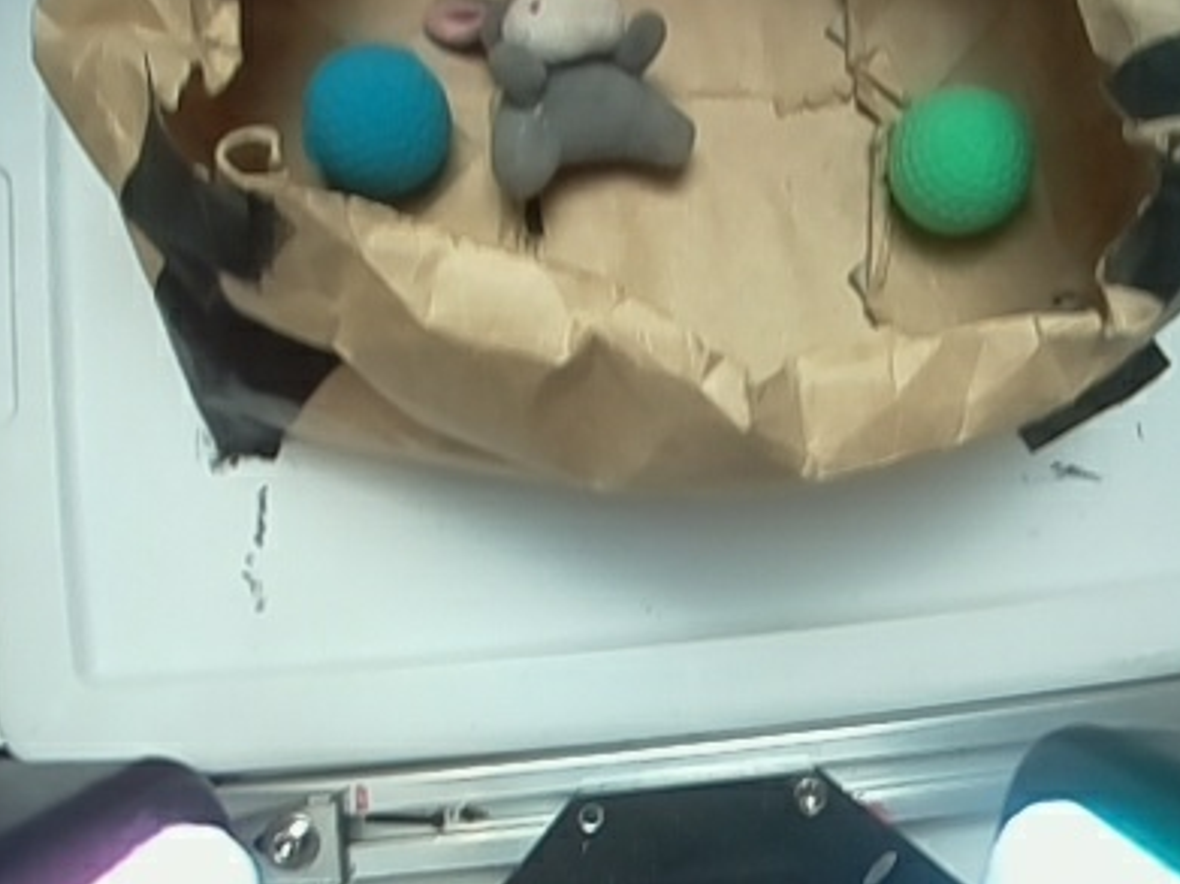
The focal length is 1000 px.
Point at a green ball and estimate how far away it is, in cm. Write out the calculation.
Pixel: (964, 161)
Edges: (961, 89), (961, 236)
Size in pixels = 236 − 89 = 147 px
True size ≈ 4.0 cm
Depth = focal length × true size / size in pixels = 1000 × 4.0 / 147 = 27.2 cm
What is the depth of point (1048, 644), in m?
0.299
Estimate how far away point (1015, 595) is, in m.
0.301
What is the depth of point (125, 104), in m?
0.205
